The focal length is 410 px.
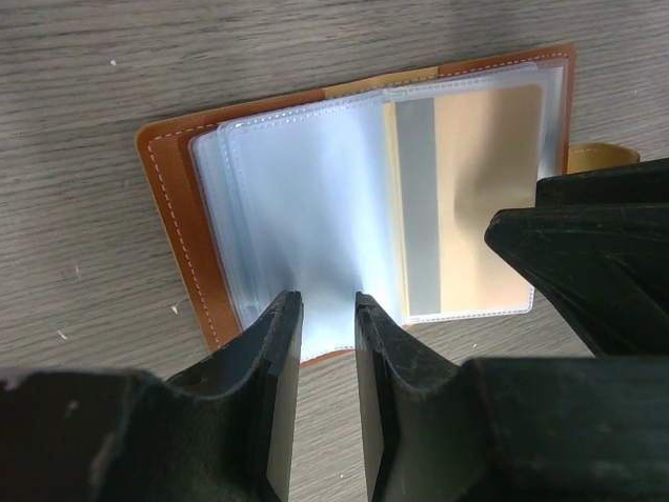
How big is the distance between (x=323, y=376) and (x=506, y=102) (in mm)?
129

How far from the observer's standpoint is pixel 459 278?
169mm

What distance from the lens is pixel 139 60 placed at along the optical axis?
11.4 centimetres

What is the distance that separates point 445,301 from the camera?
173mm

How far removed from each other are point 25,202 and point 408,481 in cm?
12.2

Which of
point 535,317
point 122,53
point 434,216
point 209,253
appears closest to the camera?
point 122,53

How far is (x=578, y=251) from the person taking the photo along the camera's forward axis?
0.373ft

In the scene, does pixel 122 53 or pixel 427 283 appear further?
pixel 427 283

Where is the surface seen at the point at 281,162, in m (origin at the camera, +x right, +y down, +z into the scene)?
(-0.017, -0.028, 0.131)

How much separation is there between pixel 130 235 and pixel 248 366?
0.073m

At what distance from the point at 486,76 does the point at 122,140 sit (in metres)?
0.122

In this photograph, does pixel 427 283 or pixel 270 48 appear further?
pixel 427 283

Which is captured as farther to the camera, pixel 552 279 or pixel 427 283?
pixel 427 283

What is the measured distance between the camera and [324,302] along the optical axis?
0.506ft

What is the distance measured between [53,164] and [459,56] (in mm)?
138

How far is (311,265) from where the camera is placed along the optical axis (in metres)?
0.147

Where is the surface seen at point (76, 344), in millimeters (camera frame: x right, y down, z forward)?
(-85, 31, 134)

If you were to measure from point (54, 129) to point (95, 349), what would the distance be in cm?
7.1

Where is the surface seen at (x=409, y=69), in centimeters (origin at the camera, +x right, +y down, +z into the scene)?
(2.6, -6.4, 14.5)

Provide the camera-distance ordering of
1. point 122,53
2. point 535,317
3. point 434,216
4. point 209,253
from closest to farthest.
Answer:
point 122,53 < point 209,253 < point 434,216 < point 535,317

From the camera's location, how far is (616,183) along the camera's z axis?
0.124 m

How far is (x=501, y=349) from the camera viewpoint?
8.50 inches

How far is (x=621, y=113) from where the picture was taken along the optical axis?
190mm
